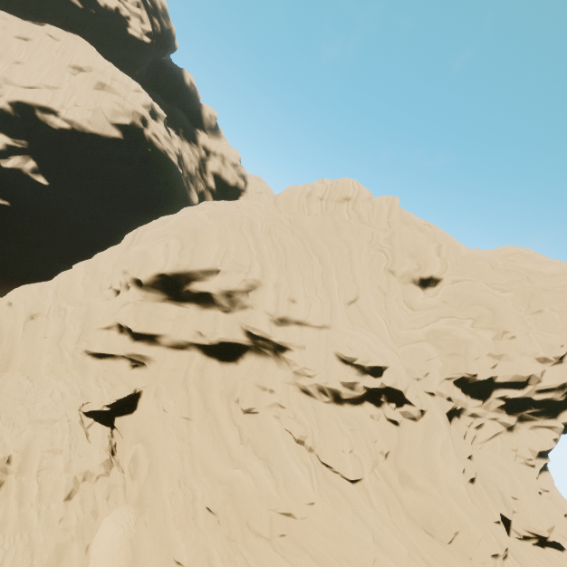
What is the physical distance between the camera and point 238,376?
21.4 m

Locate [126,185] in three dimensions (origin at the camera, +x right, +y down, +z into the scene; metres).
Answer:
(-30.58, -19.14, 56.28)

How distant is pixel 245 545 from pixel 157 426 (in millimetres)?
8561

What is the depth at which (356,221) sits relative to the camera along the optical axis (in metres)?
32.8

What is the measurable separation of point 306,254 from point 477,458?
19.2 meters

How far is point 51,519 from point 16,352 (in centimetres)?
1546

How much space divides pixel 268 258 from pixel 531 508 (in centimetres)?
2367

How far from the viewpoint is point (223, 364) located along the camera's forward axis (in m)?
21.9

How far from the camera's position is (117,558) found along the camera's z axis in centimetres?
1334

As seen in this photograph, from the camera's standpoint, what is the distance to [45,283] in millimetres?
30750

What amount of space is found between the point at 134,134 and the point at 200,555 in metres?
60.1

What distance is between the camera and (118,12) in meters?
58.3

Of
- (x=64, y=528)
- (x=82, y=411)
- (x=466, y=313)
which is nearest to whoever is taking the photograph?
(x=64, y=528)

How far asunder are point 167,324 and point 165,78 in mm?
82014

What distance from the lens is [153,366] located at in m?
21.8

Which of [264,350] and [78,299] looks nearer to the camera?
[264,350]

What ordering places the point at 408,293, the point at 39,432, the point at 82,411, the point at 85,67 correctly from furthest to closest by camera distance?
the point at 85,67 > the point at 408,293 > the point at 82,411 > the point at 39,432

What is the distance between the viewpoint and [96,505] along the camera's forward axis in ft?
49.1

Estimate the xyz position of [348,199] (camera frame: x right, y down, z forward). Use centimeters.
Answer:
(758, -985, 3405)

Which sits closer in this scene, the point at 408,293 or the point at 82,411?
the point at 82,411

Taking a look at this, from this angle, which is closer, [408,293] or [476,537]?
[476,537]

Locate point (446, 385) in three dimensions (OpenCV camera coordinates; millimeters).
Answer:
(11331, 7057, 20134)

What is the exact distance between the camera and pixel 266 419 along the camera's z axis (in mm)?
20051
